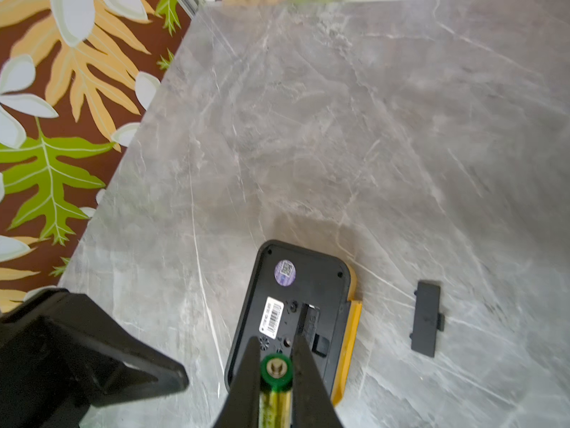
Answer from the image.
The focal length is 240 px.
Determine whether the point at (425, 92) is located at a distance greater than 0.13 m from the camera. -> Yes
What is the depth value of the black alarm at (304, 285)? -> Roughly 0.232 m.
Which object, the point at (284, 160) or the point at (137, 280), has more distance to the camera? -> The point at (137, 280) is more distant.
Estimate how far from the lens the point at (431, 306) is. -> 0.214 m from the camera.
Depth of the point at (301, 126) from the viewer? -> The camera is 0.321 m from the point at (301, 126).
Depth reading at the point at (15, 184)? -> 0.415 m from the camera.
